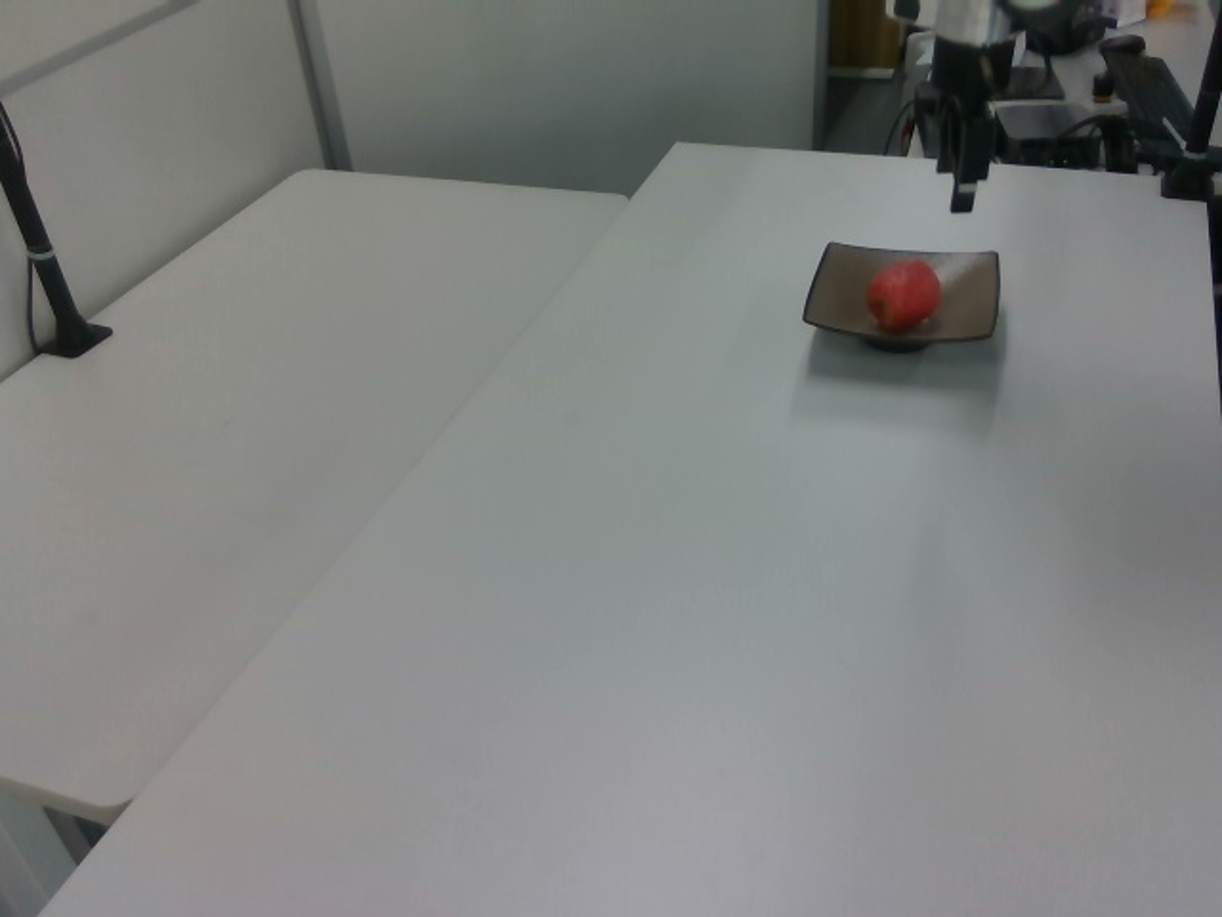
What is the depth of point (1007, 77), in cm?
111.8
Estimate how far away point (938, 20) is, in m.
1.092
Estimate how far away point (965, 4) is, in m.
1.062
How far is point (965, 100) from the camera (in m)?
1.121
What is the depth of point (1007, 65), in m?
1.110
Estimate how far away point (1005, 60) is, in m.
1.103
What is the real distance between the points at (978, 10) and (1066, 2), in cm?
13.5
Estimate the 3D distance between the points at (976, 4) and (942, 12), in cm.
3.5
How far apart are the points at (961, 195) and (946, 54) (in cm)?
13.7
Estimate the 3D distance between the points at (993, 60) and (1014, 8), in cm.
14.2
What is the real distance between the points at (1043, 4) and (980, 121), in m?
0.184
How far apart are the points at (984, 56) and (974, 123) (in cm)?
6.1
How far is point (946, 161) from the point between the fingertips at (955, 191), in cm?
4.6
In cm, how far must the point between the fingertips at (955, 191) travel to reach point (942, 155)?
4.9
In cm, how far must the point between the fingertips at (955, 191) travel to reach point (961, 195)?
6.2
